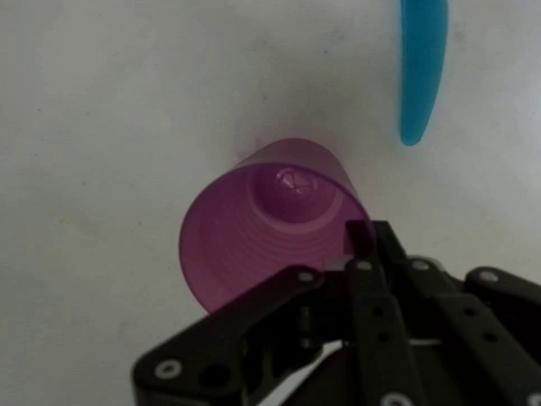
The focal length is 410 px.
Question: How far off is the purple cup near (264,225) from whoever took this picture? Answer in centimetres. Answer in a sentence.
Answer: It's about 22.0 cm away.

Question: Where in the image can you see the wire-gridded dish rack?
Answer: No wire-gridded dish rack in view, so I can't say.

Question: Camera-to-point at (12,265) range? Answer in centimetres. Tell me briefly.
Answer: Roughly 26.5 cm.

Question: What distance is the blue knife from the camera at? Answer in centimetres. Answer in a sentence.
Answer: The camera is 20.3 cm from the blue knife.

